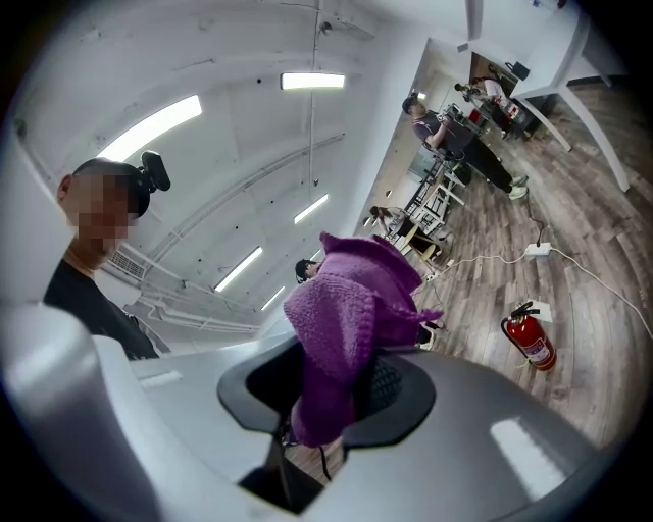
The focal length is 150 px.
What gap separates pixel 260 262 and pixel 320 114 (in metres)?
4.225

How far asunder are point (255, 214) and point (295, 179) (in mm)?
1276

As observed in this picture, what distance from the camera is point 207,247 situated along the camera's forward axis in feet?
8.687

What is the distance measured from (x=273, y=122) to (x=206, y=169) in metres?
1.288

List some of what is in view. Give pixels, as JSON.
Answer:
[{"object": "purple cloth", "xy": [351, 316]}]

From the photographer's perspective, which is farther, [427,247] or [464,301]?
[427,247]

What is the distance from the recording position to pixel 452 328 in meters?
1.108

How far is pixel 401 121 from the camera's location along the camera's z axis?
2.529 m

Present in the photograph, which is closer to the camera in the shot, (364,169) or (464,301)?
(464,301)

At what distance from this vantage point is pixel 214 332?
10.488ft

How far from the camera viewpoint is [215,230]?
260.3 centimetres

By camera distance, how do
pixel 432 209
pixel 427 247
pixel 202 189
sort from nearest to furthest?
pixel 202 189
pixel 427 247
pixel 432 209

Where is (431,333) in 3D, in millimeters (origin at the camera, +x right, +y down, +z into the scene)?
(1000, 758, 1284)

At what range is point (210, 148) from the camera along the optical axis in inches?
59.59

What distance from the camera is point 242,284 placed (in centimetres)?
449.6

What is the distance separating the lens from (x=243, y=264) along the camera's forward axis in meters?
2.715

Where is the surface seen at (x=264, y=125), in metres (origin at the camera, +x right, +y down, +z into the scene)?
(-1.023, -2.065, 1.878)

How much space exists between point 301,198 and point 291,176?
2.976 feet
